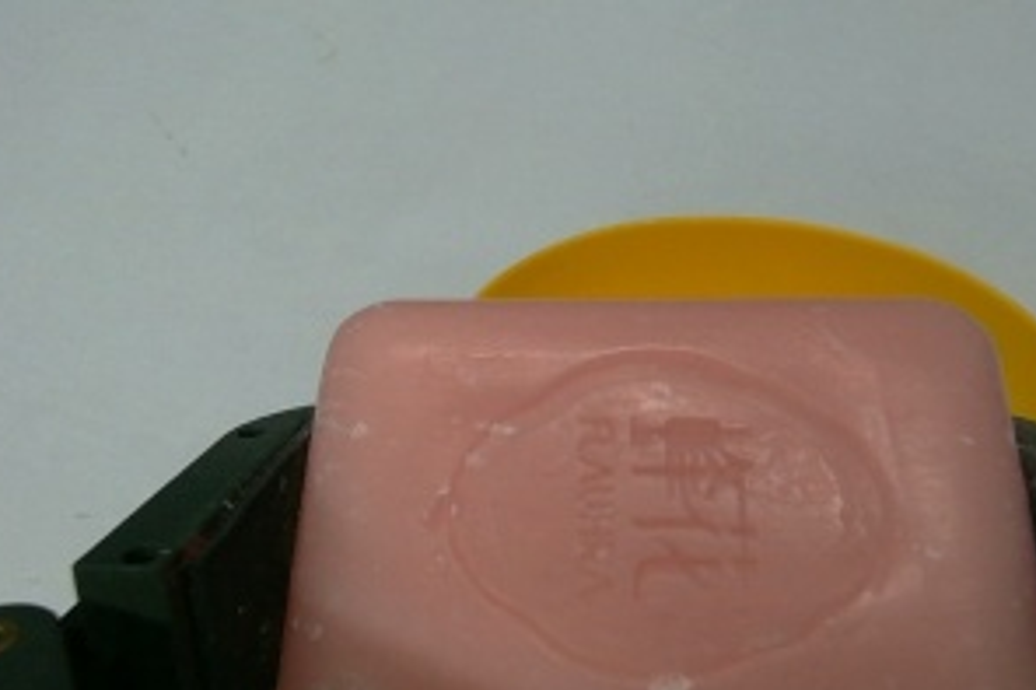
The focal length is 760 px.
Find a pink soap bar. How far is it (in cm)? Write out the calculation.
Position in the image: (666, 572)
Opposite edges: (299, 548), (1030, 548)
Span in the image = 1030 - 299 = 731 px
Physical span ~ 7.4 cm
Depth = focal length * physical span / span in the image = 760 * 7.4 / 731 = 7.7 cm
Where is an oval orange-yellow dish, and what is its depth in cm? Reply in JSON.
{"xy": [687, 253], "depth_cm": 17.5}
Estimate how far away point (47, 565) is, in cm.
22.9
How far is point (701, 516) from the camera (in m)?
0.07
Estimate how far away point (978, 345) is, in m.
0.08
